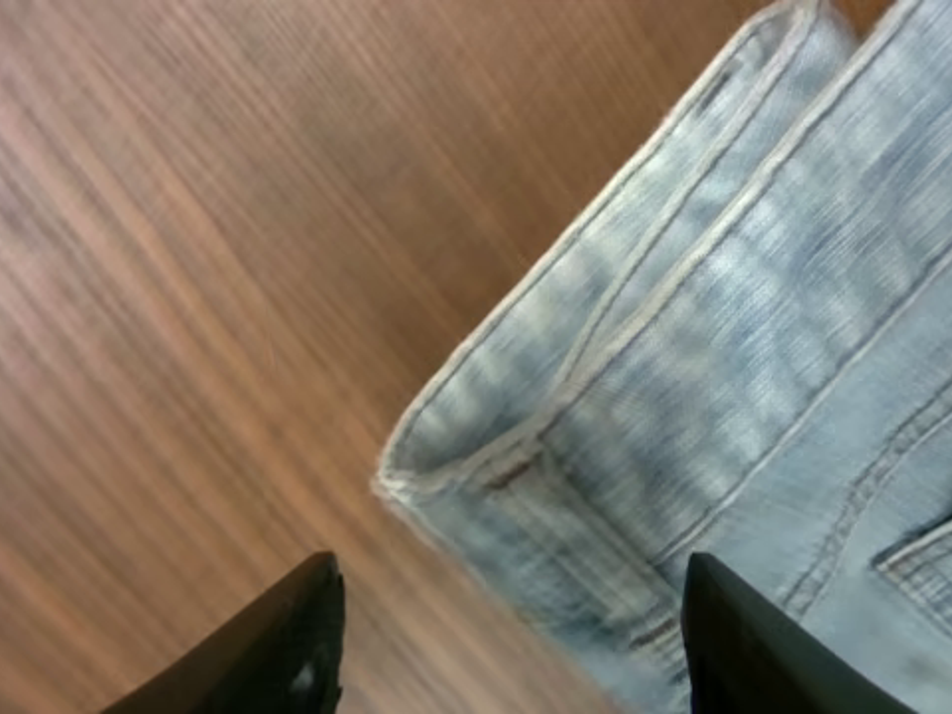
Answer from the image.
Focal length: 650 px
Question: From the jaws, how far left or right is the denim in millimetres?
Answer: right 67 mm

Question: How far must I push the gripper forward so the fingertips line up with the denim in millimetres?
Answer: 62 mm

